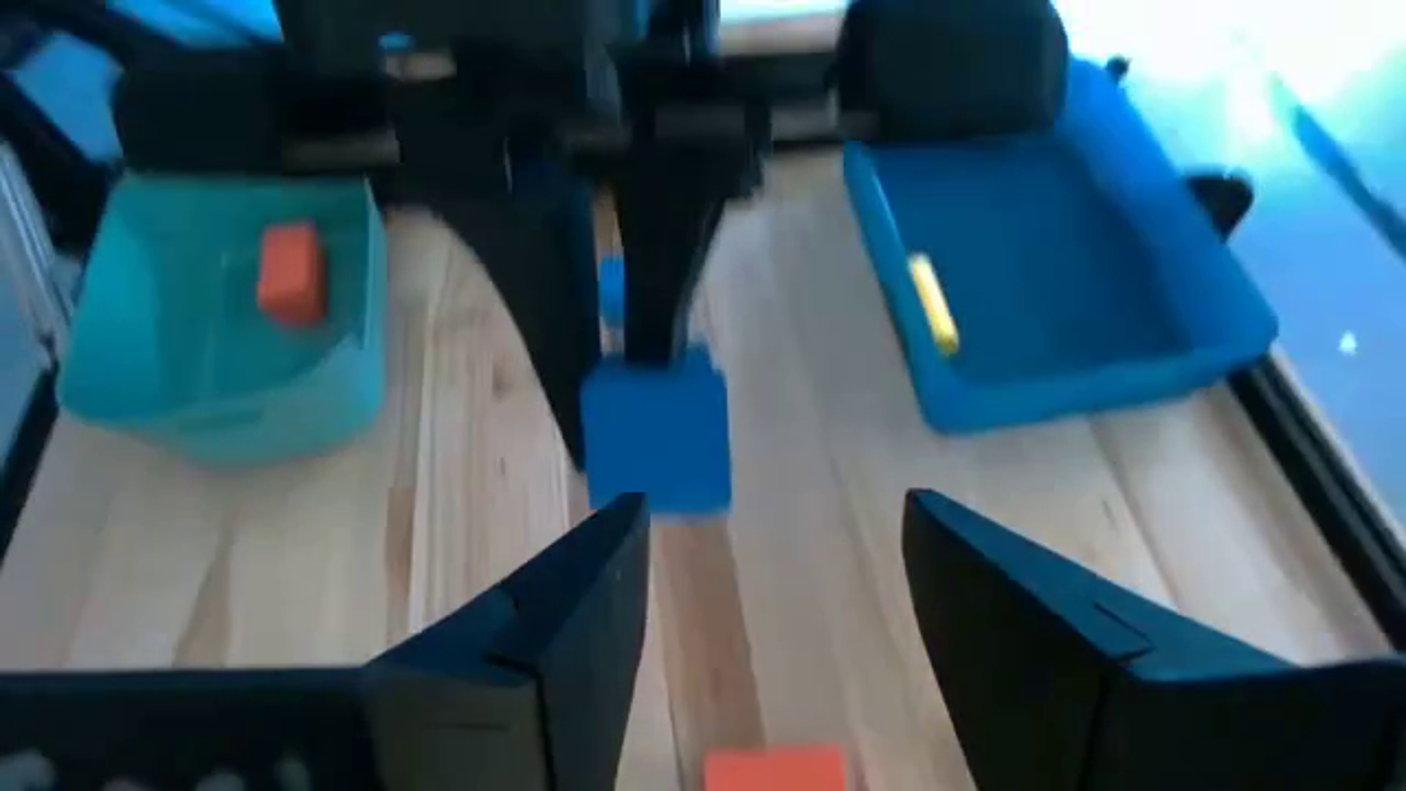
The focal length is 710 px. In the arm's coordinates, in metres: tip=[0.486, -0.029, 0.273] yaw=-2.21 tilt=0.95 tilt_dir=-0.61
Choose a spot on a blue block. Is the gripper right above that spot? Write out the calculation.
Blue block: at (651, 409)
Going straight down, the gripper lands at: (760, 748)
Offset right in the picture ~ -0.025 m
Offset up in the picture ~ 0.035 m
Picture right, in the arm's axes = (cos(yaw), sin(yaw)) = (cos(-2.21), sin(-2.21)) = (-0.597, -0.803)
Picture up, in the arm's axes = (-sin(yaw), cos(yaw)) = (0.803, -0.597)
Move = offset right * picture right + offset up * picture up = -0.025 * (-0.597, -0.803) + 0.035 * (0.803, -0.597) = (0.043, -0.001) m
Target = tip + move = (0.486, -0.029) + (0.043, -0.001) = (0.529, -0.030) m
Distance to move = sqrt(0.043**2 + (-0.001)**2) = 0.043 m
Lined up (within 0.02 m)? 0.043 >= 0.02, so no
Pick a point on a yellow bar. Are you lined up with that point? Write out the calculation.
Yellow bar: at (919, 266)
Going straight down, the gripper lands at: (760, 748)
Offset right in the picture ~ 0.109 m
Offset up in the picture ~ 0.277 m
Picture right, in the arm's axes = (cos(yaw), sin(yaw)) = (cos(-2.21), sin(-2.21)) = (-0.597, -0.803)
Picture up, in the arm's axes = (-sin(yaw), cos(yaw)) = (0.803, -0.597)
Move = offset right * picture right + offset up * picture up = 0.109 * (-0.597, -0.803) + 0.277 * (0.803, -0.597) = (0.157, -0.253) m
Target = tip + move = (0.486, -0.029) + (0.157, -0.253) = (0.643, -0.282) m
Distance to move = sqrt(0.157**2 + (-0.253)**2) = 0.298 m
Lined up (within 0.02 m)? 0.298 >= 0.02, so no
